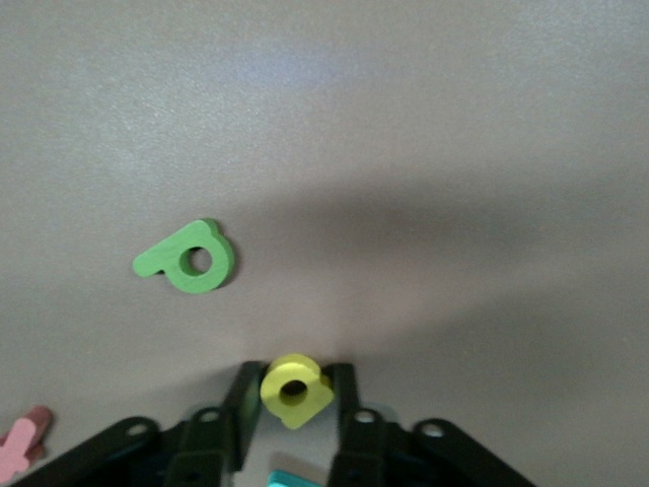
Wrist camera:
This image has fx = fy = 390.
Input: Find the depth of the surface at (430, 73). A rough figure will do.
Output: 5 in
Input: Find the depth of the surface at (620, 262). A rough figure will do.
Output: 6 in
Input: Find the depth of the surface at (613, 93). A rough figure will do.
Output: 5 in
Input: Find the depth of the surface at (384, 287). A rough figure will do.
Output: 6 in
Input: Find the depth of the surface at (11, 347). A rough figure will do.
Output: 6 in
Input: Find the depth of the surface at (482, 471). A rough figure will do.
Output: 4 in
